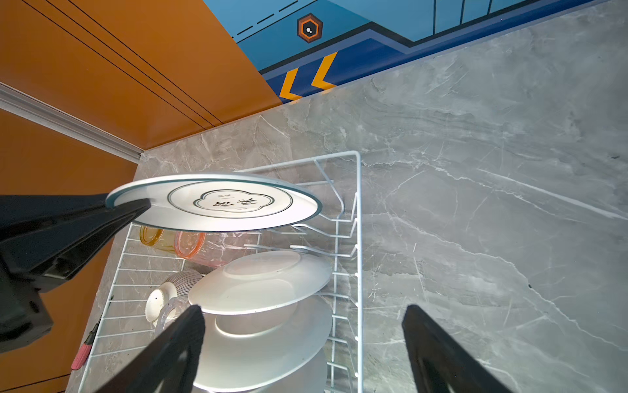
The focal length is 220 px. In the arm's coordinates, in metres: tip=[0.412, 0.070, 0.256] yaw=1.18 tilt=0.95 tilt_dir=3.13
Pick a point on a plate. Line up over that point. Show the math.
Plate: at (267, 280)
Spot straight below the gripper: (387, 296)
Gap right in the image: about -0.102 m
Gap up in the image: about 0.019 m
Image right, in the arm's axes = (cos(yaw), sin(yaw)) = (cos(1.18), sin(1.18)) = (0.381, 0.925)
Image up, in the arm's axes = (-sin(yaw), cos(yaw)) = (-0.925, 0.381)
Move = gap right * image right + gap up * image up = -0.102 * (0.381, 0.925) + 0.019 * (-0.925, 0.381) = (-0.056, -0.087) m
Goal = tip + move = (0.412, 0.070) + (-0.056, -0.087) = (0.356, -0.017) m
Distance to move = sqrt((-0.056)^2 + (-0.087)^2) = 0.103 m
Lined up before the move (within 0.02 m)? 0.103 >= 0.02, so no
